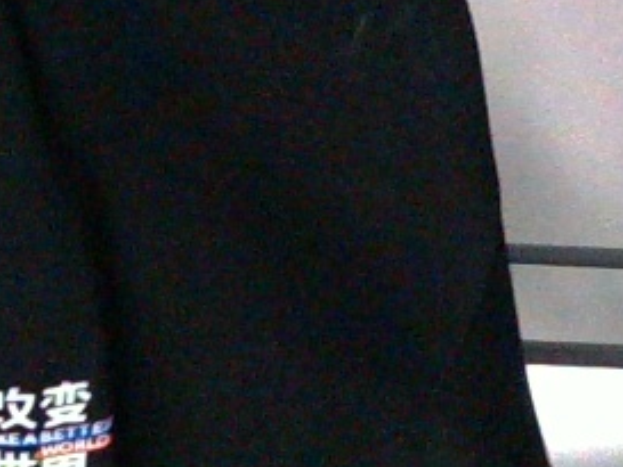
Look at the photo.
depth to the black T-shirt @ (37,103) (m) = 0.227
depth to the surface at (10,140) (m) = 0.230
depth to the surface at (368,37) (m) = 0.214
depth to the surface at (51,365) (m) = 0.275
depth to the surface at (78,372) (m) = 0.279
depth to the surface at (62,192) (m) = 0.242
